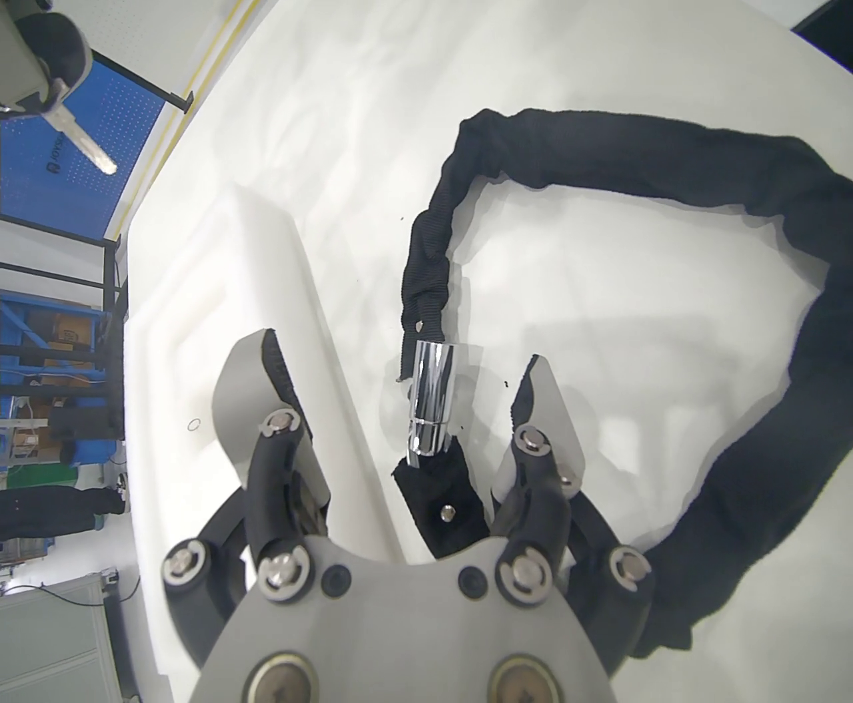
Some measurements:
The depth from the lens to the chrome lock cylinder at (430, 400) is 135mm.
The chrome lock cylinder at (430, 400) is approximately 18mm in width.
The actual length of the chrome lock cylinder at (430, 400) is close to 49mm.
